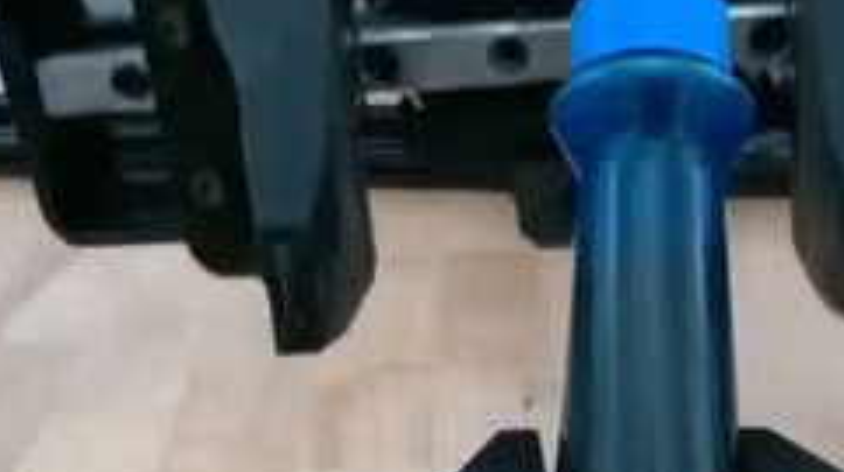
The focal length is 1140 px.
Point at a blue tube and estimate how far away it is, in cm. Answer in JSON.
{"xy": [646, 295], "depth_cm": 10.1}
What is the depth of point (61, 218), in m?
0.19
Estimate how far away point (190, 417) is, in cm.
41.4
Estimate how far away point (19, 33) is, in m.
0.18
